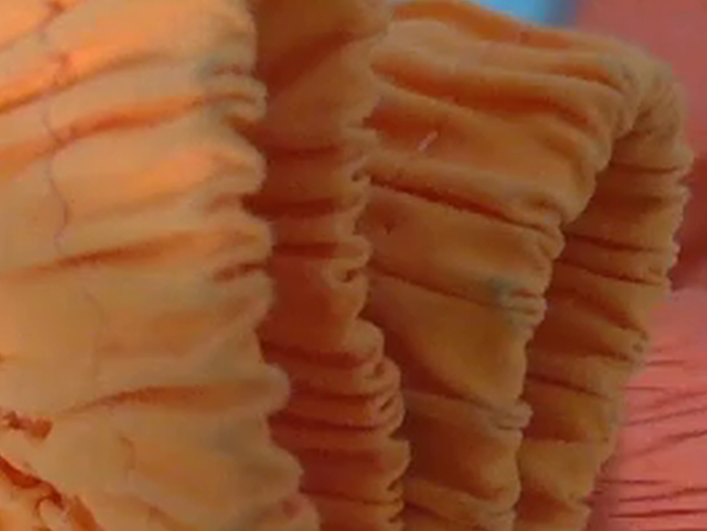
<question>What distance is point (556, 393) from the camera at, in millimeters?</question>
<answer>Approximately 104 mm</answer>
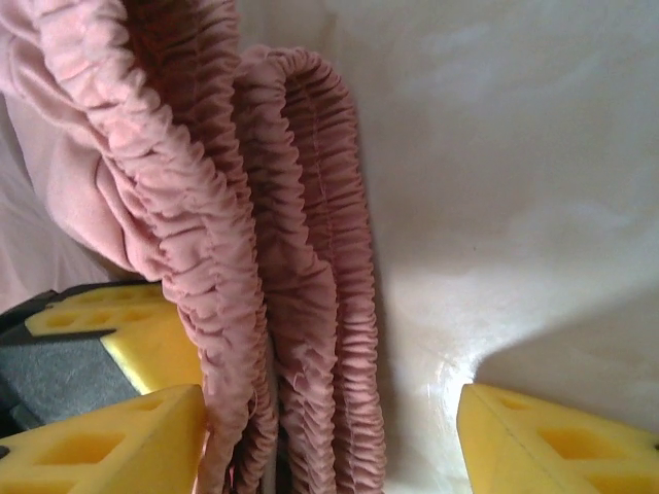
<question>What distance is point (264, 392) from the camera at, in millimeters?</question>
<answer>Approximately 97 mm</answer>
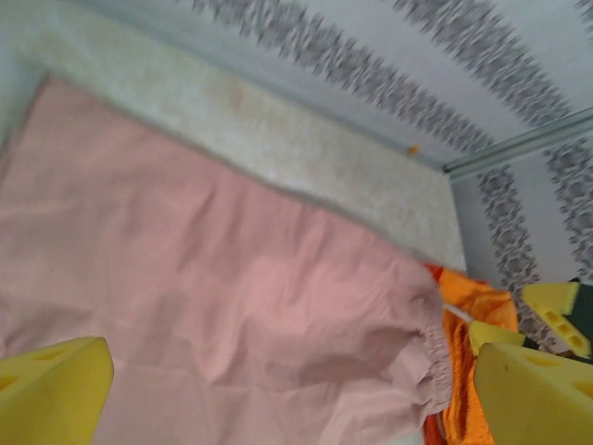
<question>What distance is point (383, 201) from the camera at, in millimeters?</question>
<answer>Approximately 599 mm</answer>
